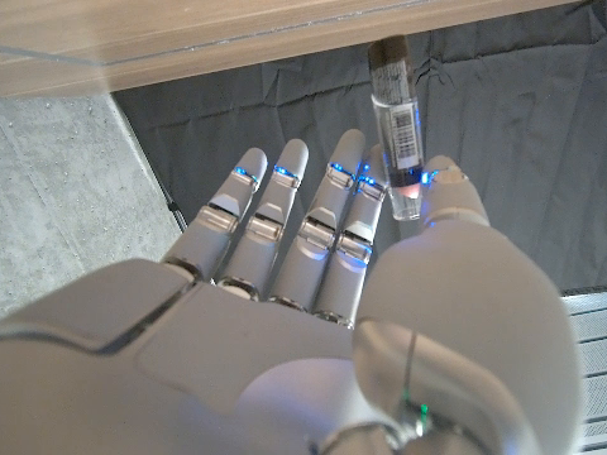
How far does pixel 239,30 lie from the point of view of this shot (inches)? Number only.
13.8
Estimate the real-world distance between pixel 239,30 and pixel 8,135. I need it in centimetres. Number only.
47.4
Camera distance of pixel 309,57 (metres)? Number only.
0.668
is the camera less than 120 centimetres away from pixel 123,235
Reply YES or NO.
YES
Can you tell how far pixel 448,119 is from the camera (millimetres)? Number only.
719
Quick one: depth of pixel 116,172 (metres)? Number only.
0.766
